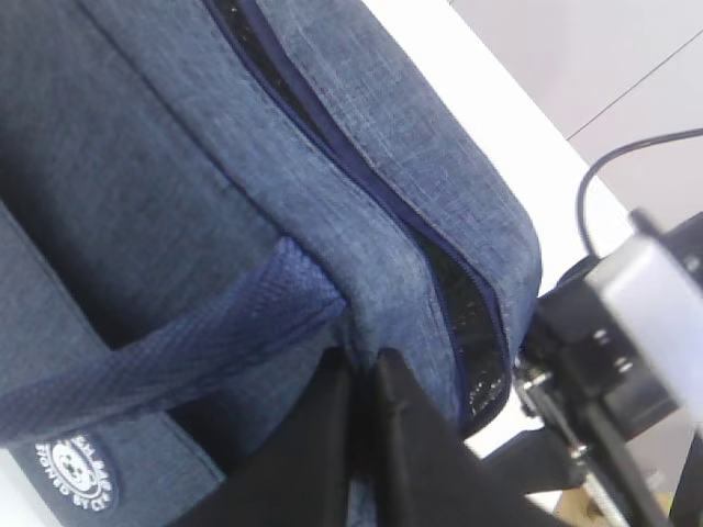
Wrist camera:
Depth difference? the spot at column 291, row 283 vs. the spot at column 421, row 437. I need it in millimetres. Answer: Approximately 22 millimeters.
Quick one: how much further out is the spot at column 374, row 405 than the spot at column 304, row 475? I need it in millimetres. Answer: The spot at column 374, row 405 sits 25 millimeters further back.
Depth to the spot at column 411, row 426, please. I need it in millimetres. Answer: It's 85 millimeters away.
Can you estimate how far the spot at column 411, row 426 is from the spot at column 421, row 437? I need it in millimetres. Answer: Close to 3 millimeters.
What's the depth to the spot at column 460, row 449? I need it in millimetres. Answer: Roughly 79 millimeters.
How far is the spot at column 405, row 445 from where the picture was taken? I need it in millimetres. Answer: I'd say 79 millimeters.
